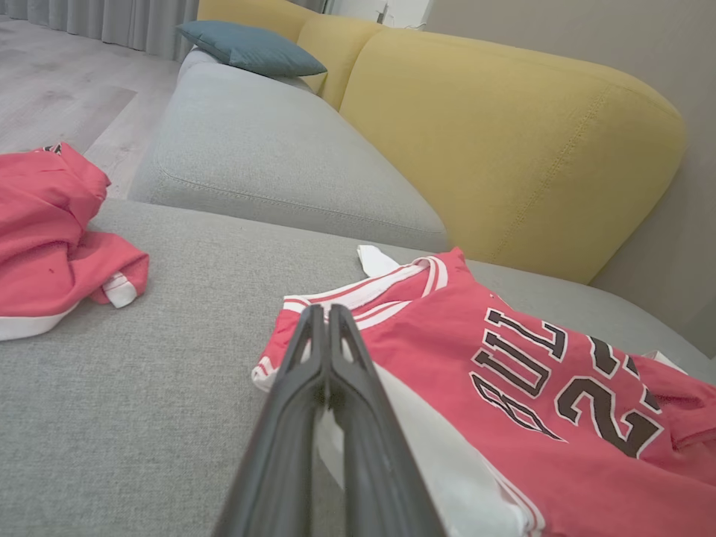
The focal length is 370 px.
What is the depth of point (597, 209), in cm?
62.7
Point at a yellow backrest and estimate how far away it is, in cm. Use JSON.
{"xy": [518, 148], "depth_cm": 62.7}
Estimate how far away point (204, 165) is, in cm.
53.7
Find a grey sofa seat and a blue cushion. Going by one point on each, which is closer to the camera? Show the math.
Grey sofa seat: pixel (33, 418), depth ≈ 15.9 cm
Blue cushion: pixel (250, 49), depth ≈ 137.8 cm
Comparison: 15.9 < 137.8
Closer to the camera: grey sofa seat
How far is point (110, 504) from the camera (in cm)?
14.4
